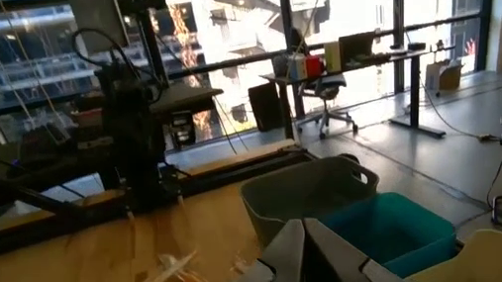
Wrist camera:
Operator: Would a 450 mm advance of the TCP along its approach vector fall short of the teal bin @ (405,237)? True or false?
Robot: false
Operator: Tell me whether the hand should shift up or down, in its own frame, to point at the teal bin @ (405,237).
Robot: down
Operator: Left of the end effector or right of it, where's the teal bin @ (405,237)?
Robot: right
